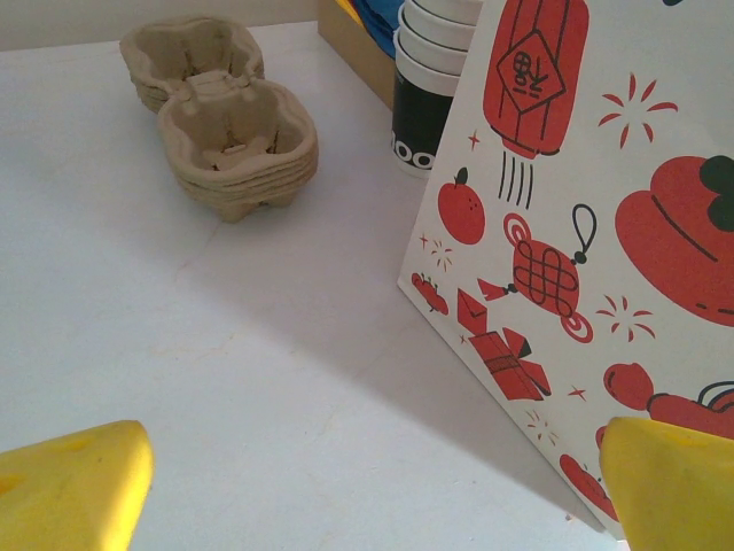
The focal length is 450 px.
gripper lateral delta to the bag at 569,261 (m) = right 0.08
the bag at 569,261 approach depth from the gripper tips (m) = 0.10
